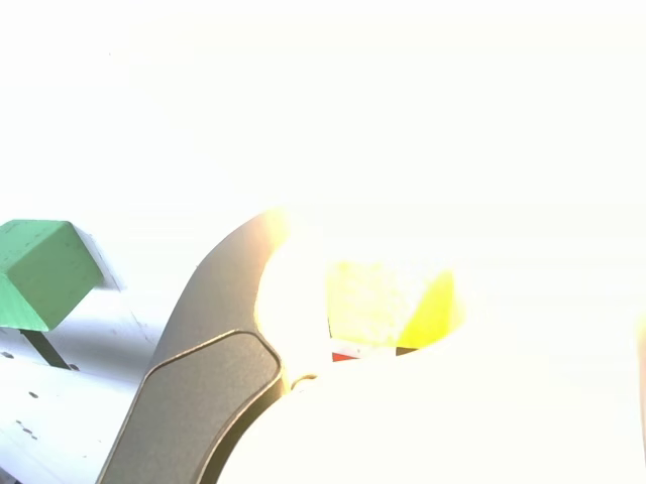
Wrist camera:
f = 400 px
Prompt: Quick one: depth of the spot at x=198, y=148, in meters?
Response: around 0.155 meters

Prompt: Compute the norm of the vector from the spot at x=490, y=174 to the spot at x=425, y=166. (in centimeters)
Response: around 2.2 centimeters

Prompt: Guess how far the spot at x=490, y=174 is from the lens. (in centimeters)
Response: around 13.5 centimeters

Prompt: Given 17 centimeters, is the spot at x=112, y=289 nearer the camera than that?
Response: no

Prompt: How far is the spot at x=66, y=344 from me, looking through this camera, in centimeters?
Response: around 28.5 centimeters

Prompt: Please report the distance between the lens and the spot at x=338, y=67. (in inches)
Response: around 4.9 inches

